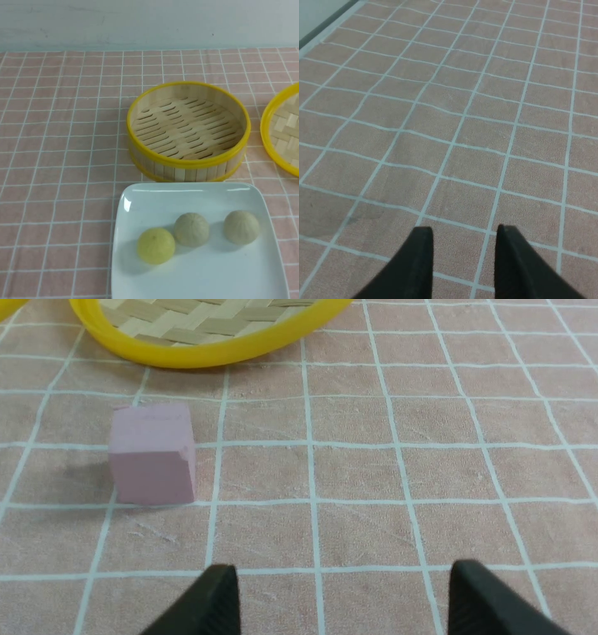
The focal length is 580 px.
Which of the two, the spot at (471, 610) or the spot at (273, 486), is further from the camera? the spot at (273, 486)
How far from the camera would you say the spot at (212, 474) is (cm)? 29.6 centimeters
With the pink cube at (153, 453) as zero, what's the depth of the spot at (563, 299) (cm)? 18.5 centimeters
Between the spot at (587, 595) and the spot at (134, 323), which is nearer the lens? the spot at (587, 595)
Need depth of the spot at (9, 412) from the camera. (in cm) 32.7 centimeters
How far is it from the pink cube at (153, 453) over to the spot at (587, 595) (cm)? 19.9 centimeters
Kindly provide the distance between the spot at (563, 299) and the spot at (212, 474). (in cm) 31.9 centimeters
